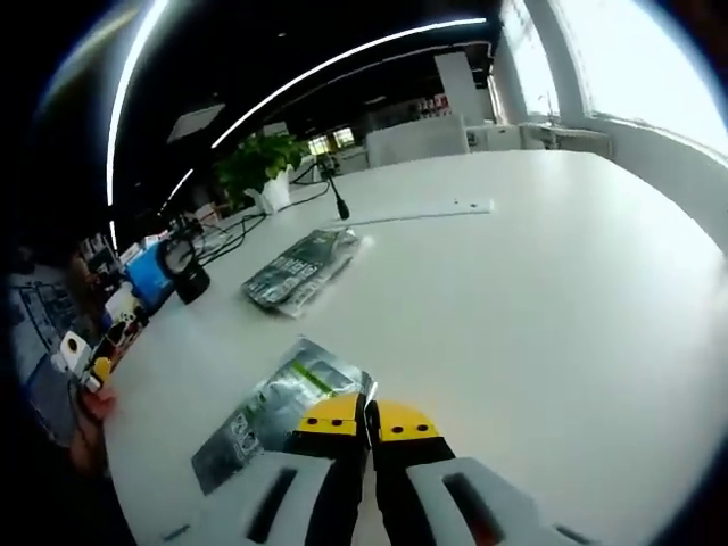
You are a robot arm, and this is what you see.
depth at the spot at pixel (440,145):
32.4 inches
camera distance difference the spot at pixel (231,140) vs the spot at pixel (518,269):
156.0 inches
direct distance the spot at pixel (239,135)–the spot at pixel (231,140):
8.7 inches
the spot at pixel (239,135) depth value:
164.6 inches
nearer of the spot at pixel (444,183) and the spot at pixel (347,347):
the spot at pixel (347,347)
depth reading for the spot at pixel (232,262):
18.6 inches
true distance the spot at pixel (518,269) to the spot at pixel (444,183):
13.0 inches
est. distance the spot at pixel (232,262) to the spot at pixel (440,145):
32.8 inches
